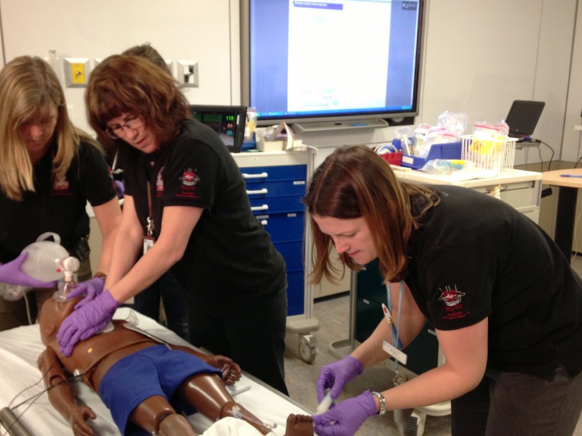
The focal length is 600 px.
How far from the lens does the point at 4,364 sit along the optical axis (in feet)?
5.40

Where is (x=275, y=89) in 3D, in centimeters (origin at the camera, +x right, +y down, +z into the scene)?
(-9, -74, 349)

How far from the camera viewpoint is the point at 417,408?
7.81ft

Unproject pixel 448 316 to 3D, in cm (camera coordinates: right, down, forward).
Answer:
(28, 18, 108)

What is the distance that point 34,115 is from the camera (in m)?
1.65

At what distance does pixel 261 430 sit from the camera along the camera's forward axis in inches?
46.6

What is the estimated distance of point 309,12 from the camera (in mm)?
3494

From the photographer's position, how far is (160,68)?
4.95ft

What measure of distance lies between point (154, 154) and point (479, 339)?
91 centimetres

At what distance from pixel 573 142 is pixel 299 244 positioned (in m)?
3.07

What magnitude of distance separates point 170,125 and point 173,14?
6.06ft

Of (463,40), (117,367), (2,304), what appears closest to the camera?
(117,367)

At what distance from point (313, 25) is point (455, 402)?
263 centimetres

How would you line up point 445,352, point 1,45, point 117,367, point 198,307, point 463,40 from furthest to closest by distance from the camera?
point 463,40
point 1,45
point 198,307
point 117,367
point 445,352

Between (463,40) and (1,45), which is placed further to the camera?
(463,40)

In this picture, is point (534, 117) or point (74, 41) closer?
point (74, 41)

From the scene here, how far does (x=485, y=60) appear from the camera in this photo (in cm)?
444

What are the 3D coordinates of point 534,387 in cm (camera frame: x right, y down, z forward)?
(49, 34, 122)

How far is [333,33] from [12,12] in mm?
1787

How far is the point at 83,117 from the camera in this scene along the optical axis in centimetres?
294

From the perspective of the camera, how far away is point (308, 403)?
2.62m

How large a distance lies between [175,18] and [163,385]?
2253 mm

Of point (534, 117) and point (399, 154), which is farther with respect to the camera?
point (534, 117)
